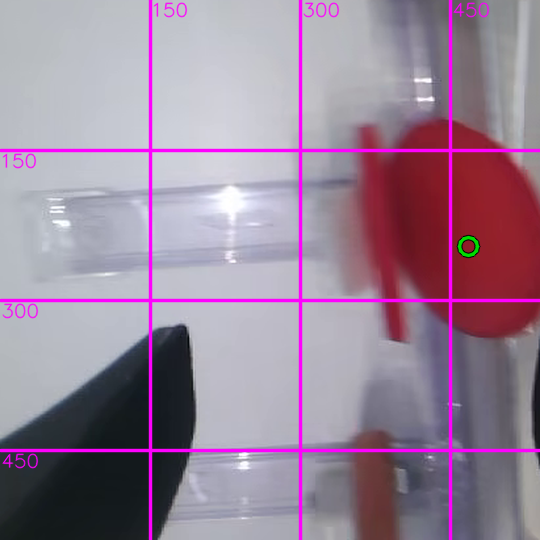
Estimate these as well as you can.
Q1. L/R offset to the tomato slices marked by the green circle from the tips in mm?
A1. 36mm right

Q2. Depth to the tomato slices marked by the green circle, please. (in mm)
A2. roughly 211mm

